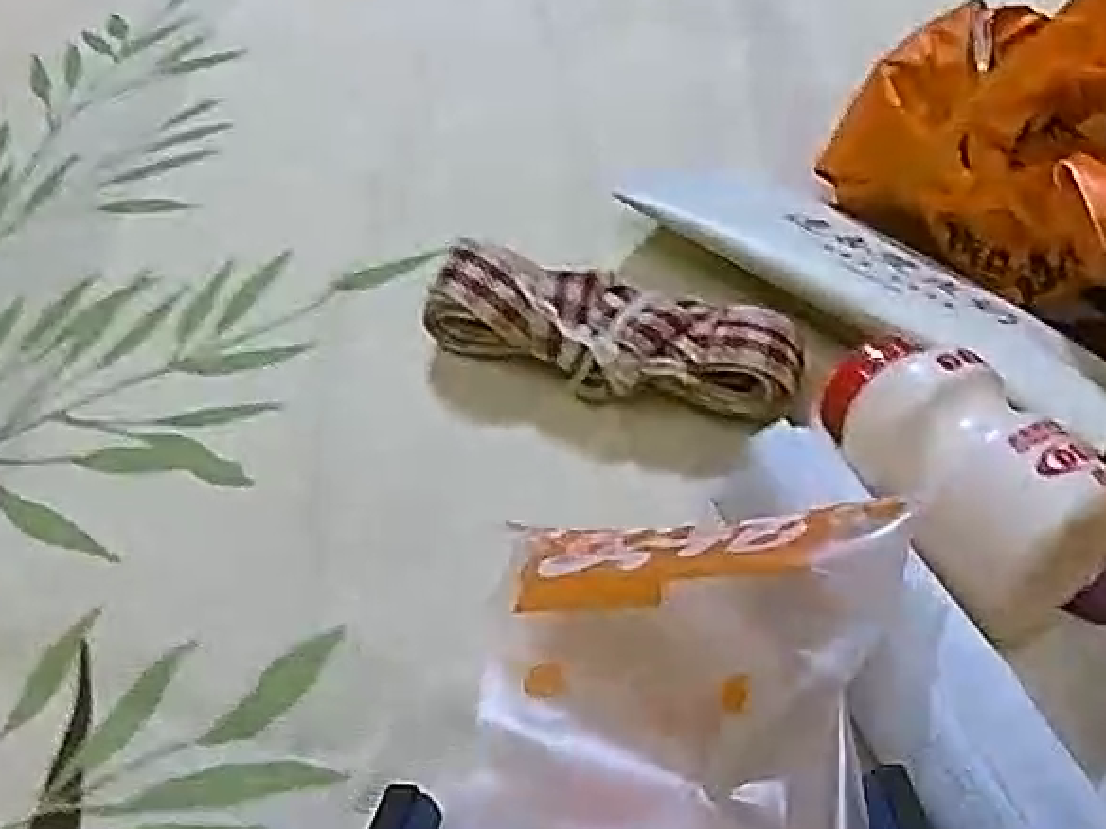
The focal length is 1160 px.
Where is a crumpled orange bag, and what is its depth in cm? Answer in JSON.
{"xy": [1103, 129], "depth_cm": 15.9}
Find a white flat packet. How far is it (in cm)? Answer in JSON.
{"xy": [989, 773], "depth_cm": 12.0}
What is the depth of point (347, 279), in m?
0.185
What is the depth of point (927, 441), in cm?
13.4
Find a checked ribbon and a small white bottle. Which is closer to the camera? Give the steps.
Checked ribbon: at (610, 328), depth ≈ 16.0 cm
Small white bottle: at (980, 460), depth ≈ 13.1 cm
Depths: 13.1 < 16.0
Closer to the camera: small white bottle
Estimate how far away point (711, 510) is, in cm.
15.6
